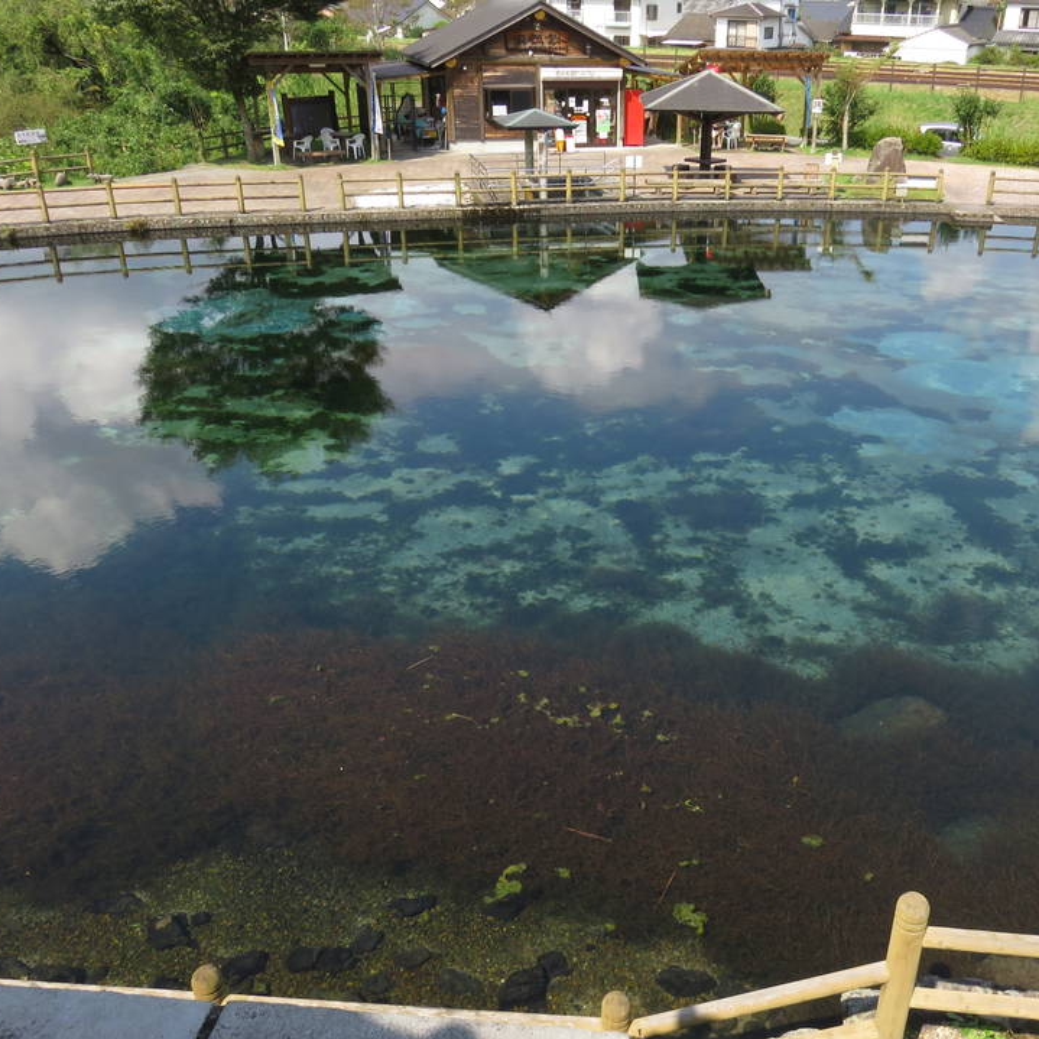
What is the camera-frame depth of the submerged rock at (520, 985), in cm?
647.3
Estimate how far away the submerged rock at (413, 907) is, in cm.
710.9
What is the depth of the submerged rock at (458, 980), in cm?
652.0
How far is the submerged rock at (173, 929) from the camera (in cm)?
684.8
